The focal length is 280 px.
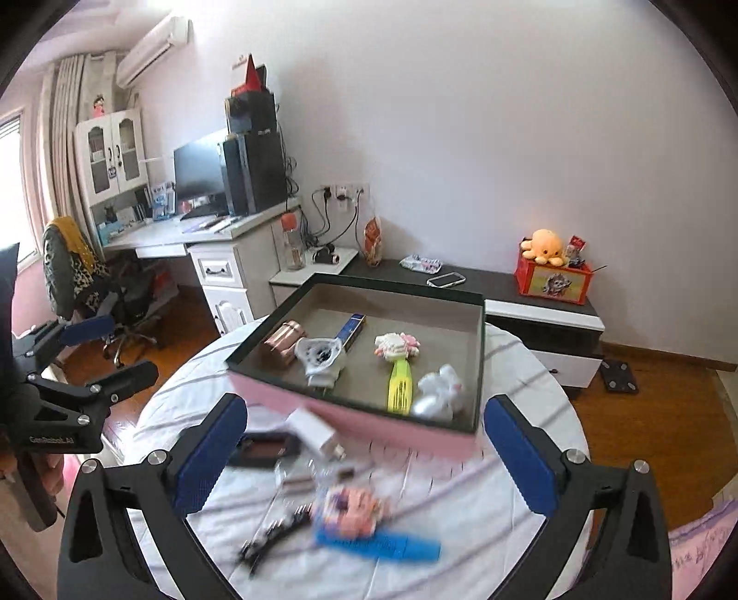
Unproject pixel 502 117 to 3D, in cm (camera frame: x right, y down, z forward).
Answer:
(57.8, -82.5, 86.1)

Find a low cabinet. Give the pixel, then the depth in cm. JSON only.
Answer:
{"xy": [544, 314], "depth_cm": 93.9}

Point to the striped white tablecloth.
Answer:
[508,485]

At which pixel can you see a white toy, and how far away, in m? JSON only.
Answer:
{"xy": [438, 393], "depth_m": 0.265}

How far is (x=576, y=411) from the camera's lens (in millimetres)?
975

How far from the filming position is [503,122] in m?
0.87

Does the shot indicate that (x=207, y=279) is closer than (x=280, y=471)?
No

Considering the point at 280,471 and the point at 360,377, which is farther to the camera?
the point at 360,377

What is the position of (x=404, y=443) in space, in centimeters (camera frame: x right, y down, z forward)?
(3.9, 12.1, 25.1)

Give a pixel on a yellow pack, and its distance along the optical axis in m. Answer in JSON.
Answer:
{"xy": [400, 383], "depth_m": 0.312}

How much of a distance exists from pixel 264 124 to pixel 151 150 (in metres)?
1.33

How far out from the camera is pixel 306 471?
244mm

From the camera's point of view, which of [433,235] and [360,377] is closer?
[360,377]

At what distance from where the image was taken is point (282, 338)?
35.1 centimetres

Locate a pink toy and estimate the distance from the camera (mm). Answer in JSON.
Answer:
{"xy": [351, 506], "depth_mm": 191}

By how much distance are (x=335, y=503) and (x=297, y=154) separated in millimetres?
1448

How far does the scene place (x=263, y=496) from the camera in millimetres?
218

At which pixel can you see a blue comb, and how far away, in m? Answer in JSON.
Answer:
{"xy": [378, 547], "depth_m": 0.170}

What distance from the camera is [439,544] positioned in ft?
0.54

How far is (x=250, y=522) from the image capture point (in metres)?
0.19

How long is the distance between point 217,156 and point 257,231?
0.60 m

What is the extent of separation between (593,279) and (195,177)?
2.21 meters

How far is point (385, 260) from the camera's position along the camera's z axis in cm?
138.8
